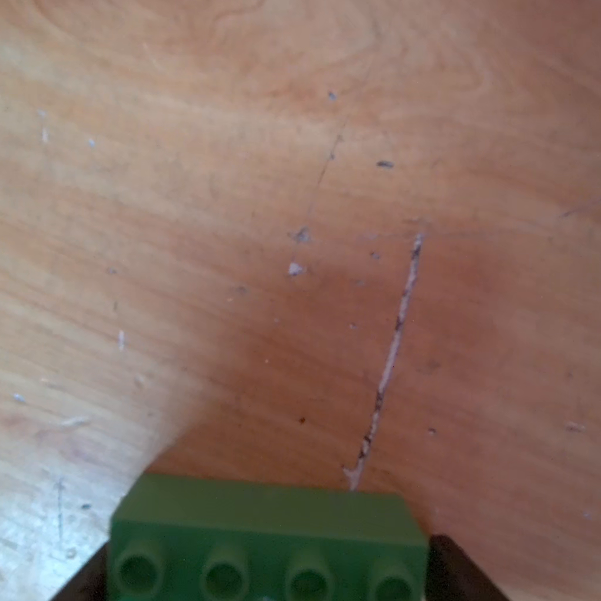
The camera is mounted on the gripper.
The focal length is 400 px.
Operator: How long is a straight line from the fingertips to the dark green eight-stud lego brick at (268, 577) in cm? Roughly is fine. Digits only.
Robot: 2
